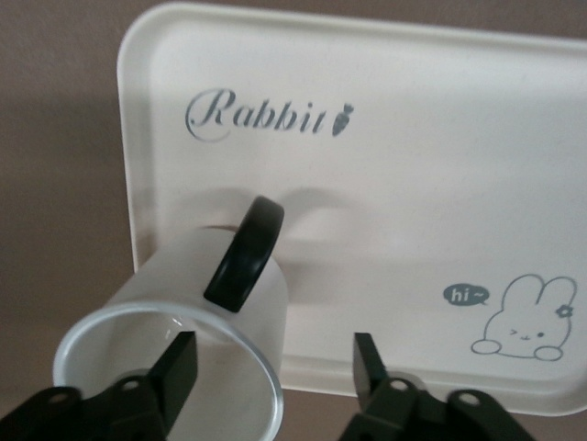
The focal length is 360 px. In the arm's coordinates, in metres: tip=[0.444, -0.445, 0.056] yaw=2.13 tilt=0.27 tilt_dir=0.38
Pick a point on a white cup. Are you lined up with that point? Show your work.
White cup: at (183, 312)
Spot straight below the gripper: (274, 359)
Offset right in the image ≈ -0.029 m
Offset up in the image ≈ 0.041 m
Image right, in the arm's axes = (cos(yaw), sin(yaw)) = (cos(2.13), sin(2.13)) = (-0.531, 0.848)
Image up, in the arm's axes = (-sin(yaw), cos(yaw)) = (-0.848, -0.531)
Move = offset right × image right + offset up × image up = -0.029 × (-0.531, 0.848) + 0.041 × (-0.848, -0.531) = (-0.019, -0.046) m
Target = tip + move = (0.444, -0.445) + (-0.019, -0.046) = (0.425, -0.491) m
Length of the move = √((-0.019)² + (-0.046)²) = 0.050 m
Lined up (within 0.02 m)? 0.050 ≥ 0.02, so no
